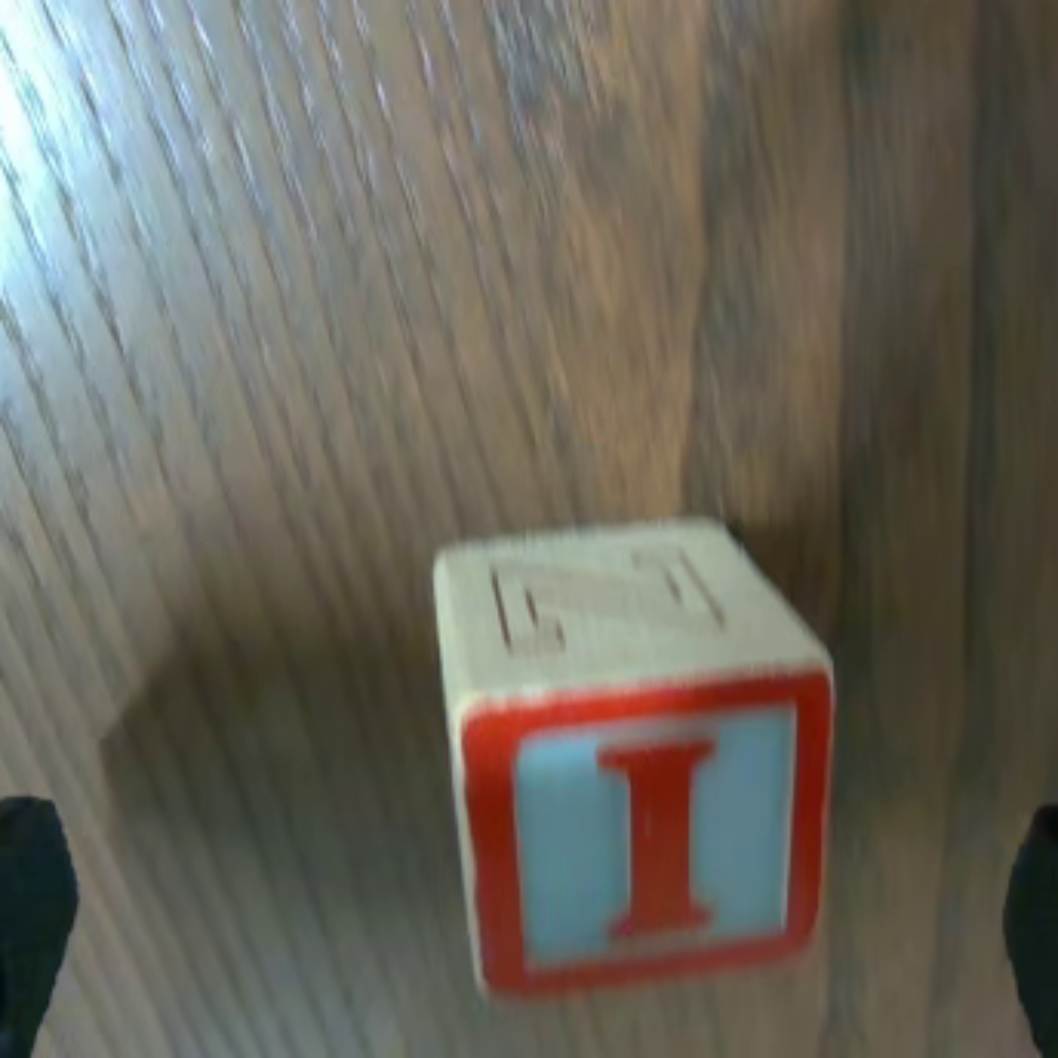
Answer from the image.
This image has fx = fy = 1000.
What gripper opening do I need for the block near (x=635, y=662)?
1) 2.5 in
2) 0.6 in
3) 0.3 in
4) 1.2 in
4
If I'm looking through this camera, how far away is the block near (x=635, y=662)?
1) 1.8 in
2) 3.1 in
2
